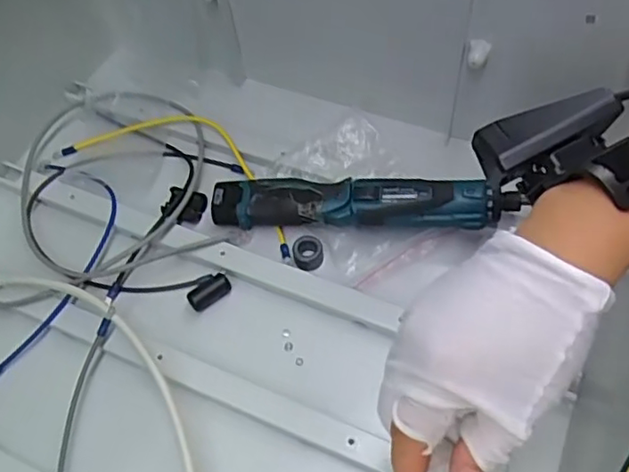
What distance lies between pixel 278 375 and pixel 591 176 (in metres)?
0.326

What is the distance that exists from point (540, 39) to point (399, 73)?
148 millimetres

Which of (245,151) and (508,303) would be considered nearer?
(508,303)

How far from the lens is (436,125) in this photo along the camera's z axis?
66.3 centimetres

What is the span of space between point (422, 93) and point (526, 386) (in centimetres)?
42.7

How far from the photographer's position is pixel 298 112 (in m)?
0.732

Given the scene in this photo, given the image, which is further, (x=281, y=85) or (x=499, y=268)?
(x=281, y=85)

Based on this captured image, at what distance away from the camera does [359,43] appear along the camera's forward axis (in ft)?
1.996

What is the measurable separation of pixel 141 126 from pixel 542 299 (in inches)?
21.61

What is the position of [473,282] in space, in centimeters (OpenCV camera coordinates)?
(7.3, 2.1, 28.1)

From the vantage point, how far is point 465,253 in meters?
0.582

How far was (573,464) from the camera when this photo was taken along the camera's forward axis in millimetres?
461

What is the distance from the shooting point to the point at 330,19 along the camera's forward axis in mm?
600

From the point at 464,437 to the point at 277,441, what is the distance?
0.237 m

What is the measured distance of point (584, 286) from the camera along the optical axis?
0.257 meters

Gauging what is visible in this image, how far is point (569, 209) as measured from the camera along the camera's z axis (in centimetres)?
27.5

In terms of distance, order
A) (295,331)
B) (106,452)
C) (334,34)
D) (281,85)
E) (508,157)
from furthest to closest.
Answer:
(281,85), (334,34), (295,331), (106,452), (508,157)

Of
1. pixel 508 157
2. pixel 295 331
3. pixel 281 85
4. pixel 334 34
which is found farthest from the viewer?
pixel 281 85

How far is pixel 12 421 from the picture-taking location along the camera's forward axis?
0.510 meters

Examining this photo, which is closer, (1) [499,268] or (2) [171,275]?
(1) [499,268]

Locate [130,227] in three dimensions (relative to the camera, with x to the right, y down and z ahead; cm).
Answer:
(-18.5, -0.9, 61.4)

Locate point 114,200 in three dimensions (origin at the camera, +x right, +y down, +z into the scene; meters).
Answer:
(-0.206, -0.036, 0.629)

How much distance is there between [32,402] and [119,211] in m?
0.200
